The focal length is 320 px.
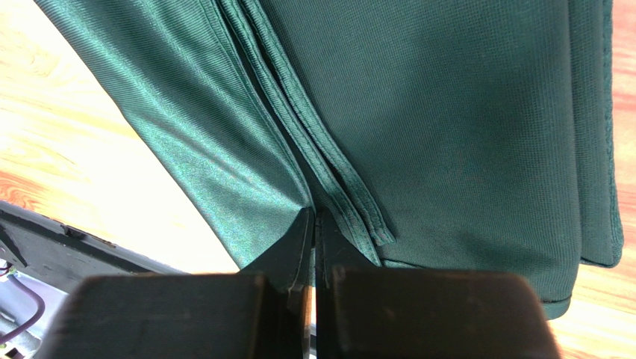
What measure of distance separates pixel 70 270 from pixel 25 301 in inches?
12.07

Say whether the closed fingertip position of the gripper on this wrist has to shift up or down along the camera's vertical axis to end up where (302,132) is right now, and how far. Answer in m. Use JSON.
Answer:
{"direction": "up", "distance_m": 0.034}

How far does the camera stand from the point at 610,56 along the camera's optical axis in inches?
3.15

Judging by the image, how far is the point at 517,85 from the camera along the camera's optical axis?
0.284 ft

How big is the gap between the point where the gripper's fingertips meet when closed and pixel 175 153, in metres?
0.072

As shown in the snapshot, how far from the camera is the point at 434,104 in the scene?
0.327 feet

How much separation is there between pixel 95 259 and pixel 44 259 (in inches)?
4.04

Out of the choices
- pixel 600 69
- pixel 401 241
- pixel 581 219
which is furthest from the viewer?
pixel 401 241

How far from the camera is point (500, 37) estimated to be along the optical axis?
82mm

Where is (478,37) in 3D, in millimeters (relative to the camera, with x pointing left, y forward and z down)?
(-43, 84, -37)

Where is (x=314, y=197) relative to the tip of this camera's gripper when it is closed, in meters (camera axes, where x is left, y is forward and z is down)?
(-0.001, -0.011, -0.009)

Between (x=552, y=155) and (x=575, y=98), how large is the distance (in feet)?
0.054

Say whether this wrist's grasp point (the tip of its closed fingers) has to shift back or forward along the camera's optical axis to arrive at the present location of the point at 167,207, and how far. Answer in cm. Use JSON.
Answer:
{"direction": "forward", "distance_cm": 5.2}

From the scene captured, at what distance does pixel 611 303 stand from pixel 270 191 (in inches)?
5.67

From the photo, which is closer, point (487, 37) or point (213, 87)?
point (487, 37)

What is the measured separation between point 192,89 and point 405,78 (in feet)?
0.269

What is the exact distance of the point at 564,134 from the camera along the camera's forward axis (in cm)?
8.9

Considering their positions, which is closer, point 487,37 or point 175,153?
point 487,37

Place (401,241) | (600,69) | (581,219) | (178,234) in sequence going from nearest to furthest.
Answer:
(600,69) < (581,219) < (401,241) < (178,234)

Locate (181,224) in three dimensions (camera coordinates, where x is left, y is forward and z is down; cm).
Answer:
(8.6, 20.8, 3.1)

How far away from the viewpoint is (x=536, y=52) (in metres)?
0.080

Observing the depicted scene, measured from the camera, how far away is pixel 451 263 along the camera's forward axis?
134 millimetres

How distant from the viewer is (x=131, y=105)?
0.467 ft

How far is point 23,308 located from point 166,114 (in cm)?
70.2

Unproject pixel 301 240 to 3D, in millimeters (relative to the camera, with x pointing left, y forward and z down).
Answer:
(4, 101, 20)

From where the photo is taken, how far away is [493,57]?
8.5cm
